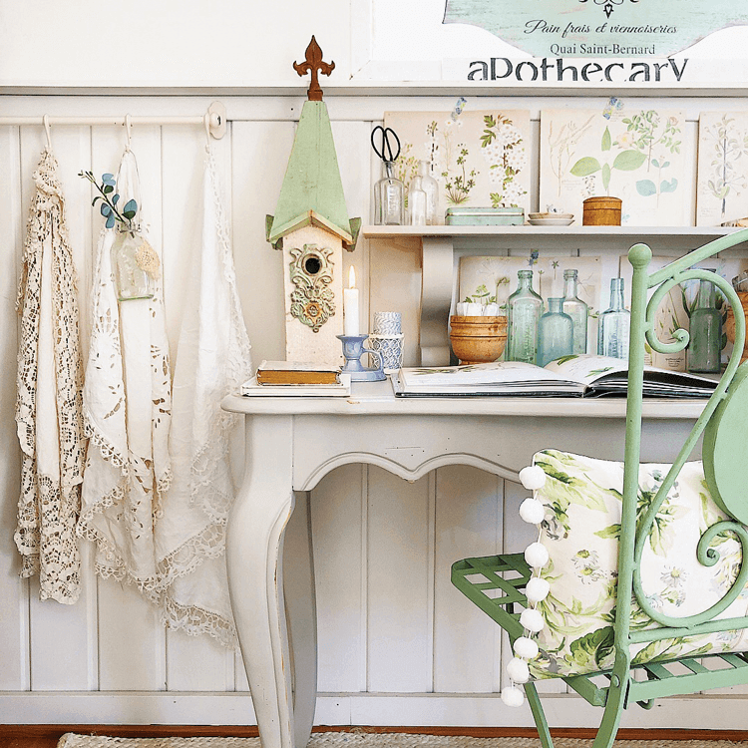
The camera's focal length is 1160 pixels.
i need the depth for the open book
Use meters. No need to be exact.
=> roughly 2.0 m
How wide is the crocheted lace cloth located at (167, 433), so I know how far to open the claw? Use meters. No need to be exact.
=> roughly 0.3 m
Between the clear glass bottle located at (705, 331) and the open book, which object is physically bigger?
=> the open book
